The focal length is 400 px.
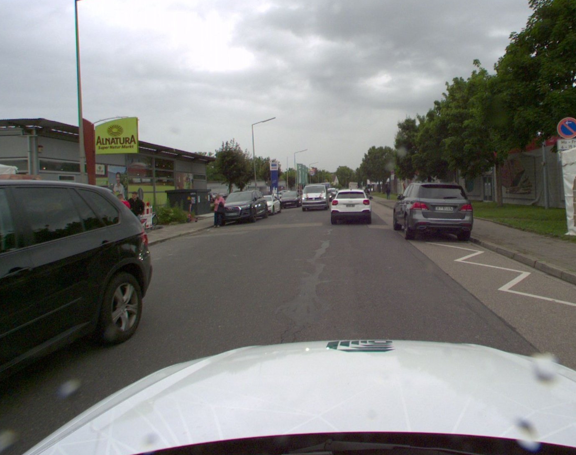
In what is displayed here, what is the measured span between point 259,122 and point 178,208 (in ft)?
59.2

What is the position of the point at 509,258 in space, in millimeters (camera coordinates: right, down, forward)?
(5055, 718, 8575)

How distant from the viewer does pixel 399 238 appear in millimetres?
12157

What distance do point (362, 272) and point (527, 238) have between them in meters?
6.35

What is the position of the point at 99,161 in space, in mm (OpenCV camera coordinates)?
(-10680, -3875, 25209)

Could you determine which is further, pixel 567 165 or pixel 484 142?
pixel 484 142

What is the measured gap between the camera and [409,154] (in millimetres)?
39068

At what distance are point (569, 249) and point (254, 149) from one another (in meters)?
35.0

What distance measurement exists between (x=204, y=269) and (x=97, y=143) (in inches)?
582

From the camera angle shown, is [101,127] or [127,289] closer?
[127,289]

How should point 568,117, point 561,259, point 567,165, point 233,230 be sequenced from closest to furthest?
point 561,259, point 567,165, point 568,117, point 233,230

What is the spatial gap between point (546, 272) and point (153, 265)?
21.8 feet

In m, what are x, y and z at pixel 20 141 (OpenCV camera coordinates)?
(-11.94, -3.98, 20.36)

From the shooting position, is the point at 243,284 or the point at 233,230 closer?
the point at 243,284

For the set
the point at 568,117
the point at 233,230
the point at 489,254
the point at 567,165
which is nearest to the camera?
the point at 489,254

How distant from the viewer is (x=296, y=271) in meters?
7.71

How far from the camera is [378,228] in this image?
15111 mm

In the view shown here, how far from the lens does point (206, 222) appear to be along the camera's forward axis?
23694 mm

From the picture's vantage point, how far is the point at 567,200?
10.1 m

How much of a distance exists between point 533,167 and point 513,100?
10309 millimetres

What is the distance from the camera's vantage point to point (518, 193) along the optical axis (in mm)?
23973

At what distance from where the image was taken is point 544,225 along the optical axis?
12019mm

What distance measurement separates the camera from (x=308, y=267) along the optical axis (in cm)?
798
